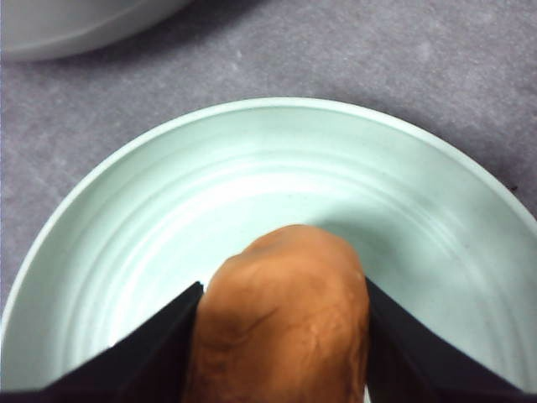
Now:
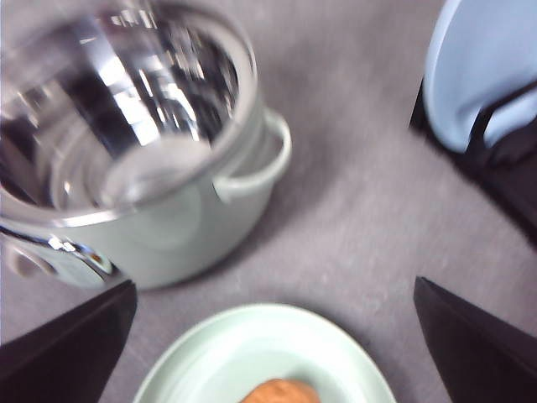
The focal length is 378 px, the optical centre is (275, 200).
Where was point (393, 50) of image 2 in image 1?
out of view
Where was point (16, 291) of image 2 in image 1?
out of view
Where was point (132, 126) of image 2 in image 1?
out of view
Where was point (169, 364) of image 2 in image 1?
[86, 209]
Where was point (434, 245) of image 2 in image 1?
out of view
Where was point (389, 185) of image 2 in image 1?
out of view
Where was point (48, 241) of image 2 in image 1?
out of view
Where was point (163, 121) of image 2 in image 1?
out of view
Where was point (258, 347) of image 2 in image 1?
[272, 186]
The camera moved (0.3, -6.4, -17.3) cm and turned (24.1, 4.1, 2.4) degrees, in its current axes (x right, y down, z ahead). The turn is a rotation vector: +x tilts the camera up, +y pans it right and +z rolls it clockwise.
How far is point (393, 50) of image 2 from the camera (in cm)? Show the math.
Same point in image 1: out of view, so can't triangulate
Estimated depth ~ 49.7 cm
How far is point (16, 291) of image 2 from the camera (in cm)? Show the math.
Same point in image 1: out of view, so can't triangulate
Estimated depth ~ 36.9 cm
